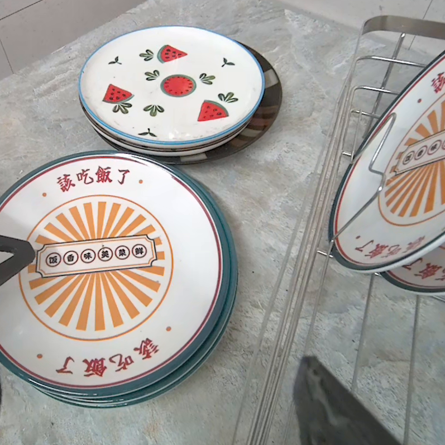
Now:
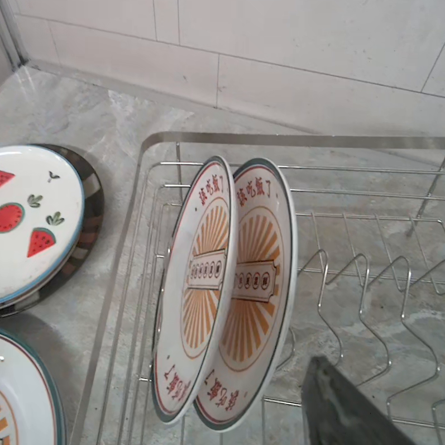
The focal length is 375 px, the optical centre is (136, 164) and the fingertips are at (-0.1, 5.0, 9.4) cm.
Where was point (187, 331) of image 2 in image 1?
[398, 206]
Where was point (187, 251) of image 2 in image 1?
[395, 142]
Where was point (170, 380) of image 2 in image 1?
[367, 249]
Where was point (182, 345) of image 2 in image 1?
[385, 219]
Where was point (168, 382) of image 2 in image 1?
[363, 250]
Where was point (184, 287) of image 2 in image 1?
[387, 175]
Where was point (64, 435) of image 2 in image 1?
[234, 262]
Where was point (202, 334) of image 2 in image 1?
[430, 202]
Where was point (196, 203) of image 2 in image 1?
[423, 92]
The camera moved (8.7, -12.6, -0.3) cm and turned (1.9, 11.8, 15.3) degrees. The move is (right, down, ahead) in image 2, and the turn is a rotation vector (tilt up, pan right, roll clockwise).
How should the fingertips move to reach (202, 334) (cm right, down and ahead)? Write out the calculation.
Match in image 1: (430, 202)
Lens distortion: small
With the camera's turn undone = (430, 202) rotated by (-1.9, -11.8, -15.3) degrees = (323, 149)
Parallax in y = 149 - 334 = -185 px
Pixels from centre = 149 - 164 = -15 px
Depth = (focal length * move down - pixels from centre * move ahead) / parallax = (375 * (-12.6) - (-15) * (-0.3)) / (-185) = (-4725 - 4.5) / (-185) = -4729.5 / (-185) = 25.6 cm
Right of the camera ≈ 4.5 cm
Down from the camera ≈ 10.7 cm
From the fingertips = (right, down, depth) - fingertips = (4.5, 10.7, 25.6) - (-0.1, 5.0, 9.4) = (4.6, 5.7, 16.2) cm
If I closed now, would that point be between the fingertips? no
